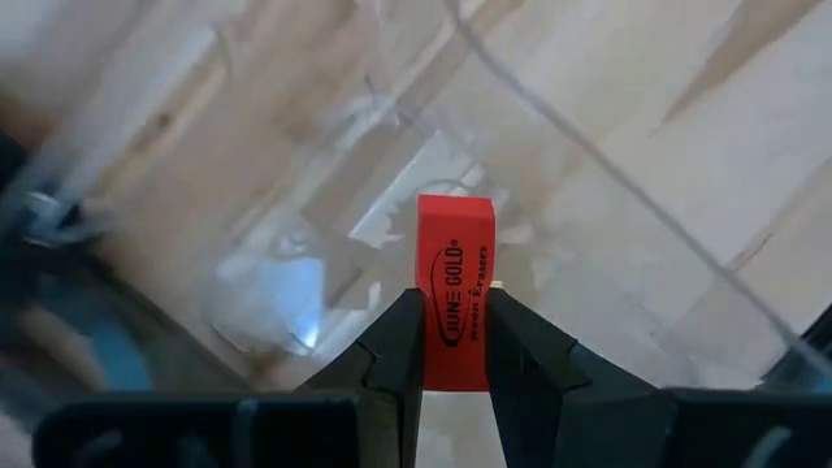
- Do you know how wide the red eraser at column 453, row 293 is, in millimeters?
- 16 millimeters
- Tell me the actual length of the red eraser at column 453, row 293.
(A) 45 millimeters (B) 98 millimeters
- A
